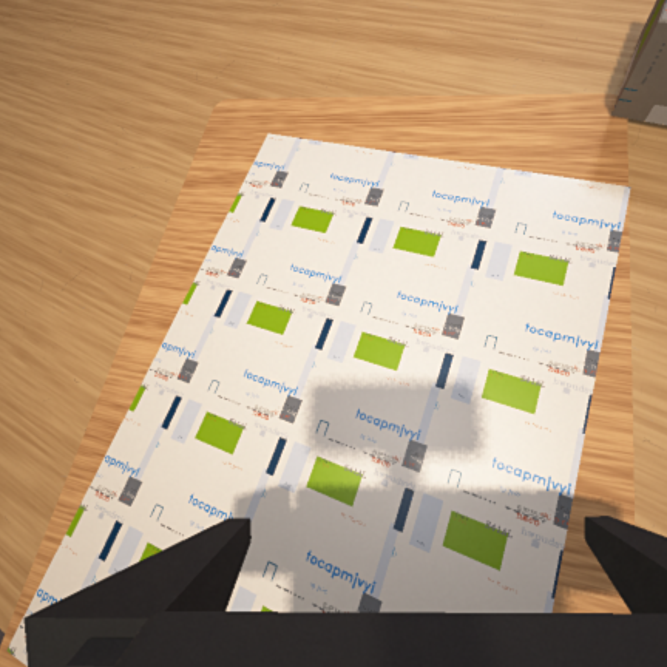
Q: Depth estimate for pixel (516, 170), please. Roughly is fine. Spell it out.
A: twenty centimetres
Q: Looking at this photo, is pixel (558, 593) or pixel (638, 156) farther from where the picture was taken?
A: pixel (638, 156)
Q: Please report the distance between the lens and pixel (162, 528). Roughly is fine. Spell it out.
A: nineteen centimetres
Q: What's the distance to pixel (51, 170) from the camera position? Roughly is fine. Spell it out.
A: twenty-nine centimetres
Q: Camera distance of pixel (64, 98)? Roughly is fine. Spell it out.
A: thirty-two centimetres
Q: How far is pixel (414, 504) from where the picture was taken? Roughly is fine. Spell it out.
A: sixteen centimetres
